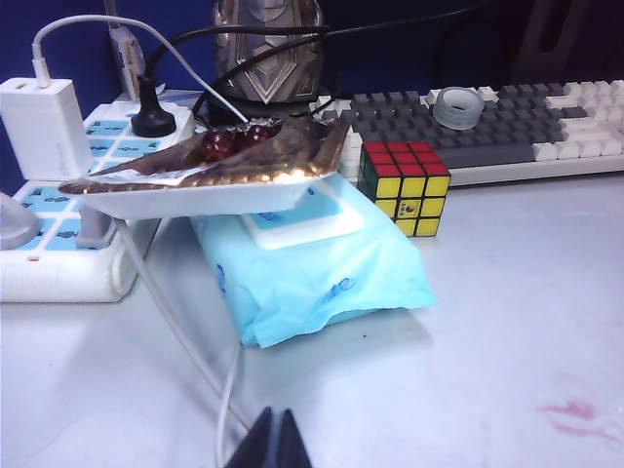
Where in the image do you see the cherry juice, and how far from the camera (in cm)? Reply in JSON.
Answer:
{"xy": [578, 412], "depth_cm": 23.3}

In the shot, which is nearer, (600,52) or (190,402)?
(190,402)

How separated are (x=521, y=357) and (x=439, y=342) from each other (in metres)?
0.047

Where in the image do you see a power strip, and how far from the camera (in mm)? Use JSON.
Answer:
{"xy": [49, 245], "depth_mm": 277}

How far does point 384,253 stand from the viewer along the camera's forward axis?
0.267 meters

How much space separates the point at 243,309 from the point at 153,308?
0.254 ft

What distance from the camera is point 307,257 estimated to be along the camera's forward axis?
257 millimetres

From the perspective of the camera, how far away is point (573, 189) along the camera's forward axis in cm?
41.1

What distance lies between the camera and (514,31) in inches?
21.83

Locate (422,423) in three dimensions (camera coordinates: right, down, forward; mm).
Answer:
(52, 96, 226)

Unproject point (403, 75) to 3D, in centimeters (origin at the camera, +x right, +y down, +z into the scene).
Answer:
(11.2, -21.6, 60.0)

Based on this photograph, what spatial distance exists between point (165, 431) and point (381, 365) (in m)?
0.118

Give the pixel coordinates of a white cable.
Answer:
(226,391)

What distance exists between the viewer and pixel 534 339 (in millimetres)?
271

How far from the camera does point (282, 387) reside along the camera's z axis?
239 mm

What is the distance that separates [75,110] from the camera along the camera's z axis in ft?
1.086

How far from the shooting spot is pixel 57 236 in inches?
11.15

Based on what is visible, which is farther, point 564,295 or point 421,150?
point 421,150

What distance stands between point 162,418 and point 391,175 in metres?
0.209

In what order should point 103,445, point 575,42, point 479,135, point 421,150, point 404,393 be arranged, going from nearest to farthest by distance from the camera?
point 103,445
point 404,393
point 421,150
point 479,135
point 575,42
